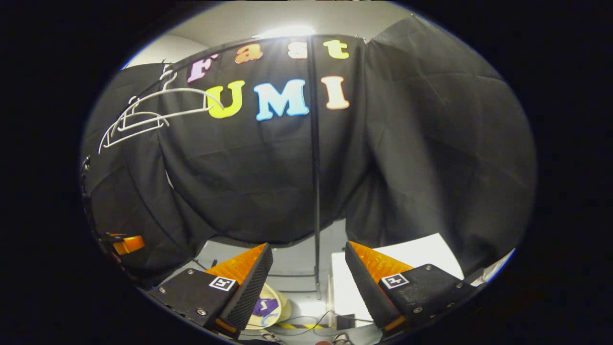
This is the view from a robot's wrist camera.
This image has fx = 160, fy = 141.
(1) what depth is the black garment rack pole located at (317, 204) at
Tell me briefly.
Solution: 15.8 in, roughly.
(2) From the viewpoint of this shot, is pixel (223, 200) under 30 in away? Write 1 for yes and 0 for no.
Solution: 0
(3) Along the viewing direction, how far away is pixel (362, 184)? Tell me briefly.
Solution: 45.5 in.
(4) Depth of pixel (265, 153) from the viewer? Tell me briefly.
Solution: It's 38.1 in away.
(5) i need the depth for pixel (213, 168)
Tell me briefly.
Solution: Depth: 37.3 in.
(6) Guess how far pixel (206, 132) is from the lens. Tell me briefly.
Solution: I'd estimate 34.5 in.
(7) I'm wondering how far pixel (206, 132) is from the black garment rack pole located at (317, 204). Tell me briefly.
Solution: About 38.7 in.
